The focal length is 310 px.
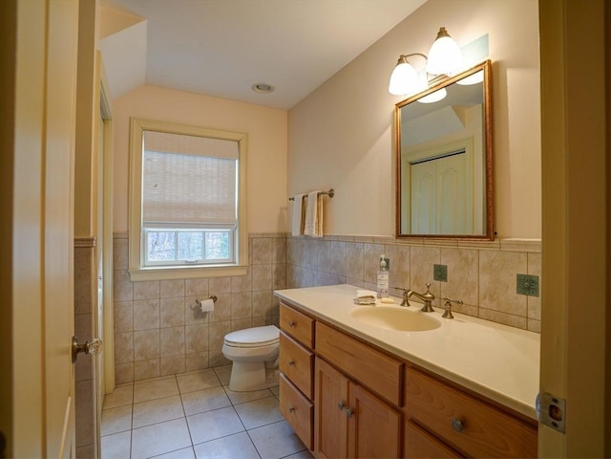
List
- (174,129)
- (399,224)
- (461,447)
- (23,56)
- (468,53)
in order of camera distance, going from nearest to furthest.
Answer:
(23,56) → (461,447) → (468,53) → (399,224) → (174,129)

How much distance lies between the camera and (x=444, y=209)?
156cm

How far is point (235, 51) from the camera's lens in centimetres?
213

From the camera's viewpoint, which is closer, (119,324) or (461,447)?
(461,447)

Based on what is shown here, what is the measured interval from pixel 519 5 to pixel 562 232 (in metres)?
1.28

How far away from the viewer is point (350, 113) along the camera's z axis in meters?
2.22

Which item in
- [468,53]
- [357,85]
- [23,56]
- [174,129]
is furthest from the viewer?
[174,129]

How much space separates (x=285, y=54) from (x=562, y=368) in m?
2.29

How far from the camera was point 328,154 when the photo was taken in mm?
2475

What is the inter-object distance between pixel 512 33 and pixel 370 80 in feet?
2.91

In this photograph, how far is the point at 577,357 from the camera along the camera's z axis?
45cm

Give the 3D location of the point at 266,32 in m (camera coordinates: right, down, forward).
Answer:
(-0.24, -1.23, 1.92)

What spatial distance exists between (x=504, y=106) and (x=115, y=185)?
268 centimetres

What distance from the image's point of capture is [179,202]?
2.73 metres

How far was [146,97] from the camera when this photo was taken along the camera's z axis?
262cm

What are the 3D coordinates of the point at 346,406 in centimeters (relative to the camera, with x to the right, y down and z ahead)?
(18, 77, 134)

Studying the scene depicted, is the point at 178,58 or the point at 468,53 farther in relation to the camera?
the point at 178,58

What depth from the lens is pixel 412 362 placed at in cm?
102

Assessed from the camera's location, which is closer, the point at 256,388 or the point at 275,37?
the point at 275,37

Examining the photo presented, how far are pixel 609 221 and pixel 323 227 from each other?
2.07m

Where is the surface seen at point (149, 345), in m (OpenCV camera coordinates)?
(-1.32, 0.98, 2.60)

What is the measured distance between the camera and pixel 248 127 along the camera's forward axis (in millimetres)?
3020

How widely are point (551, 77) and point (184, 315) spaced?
285 centimetres
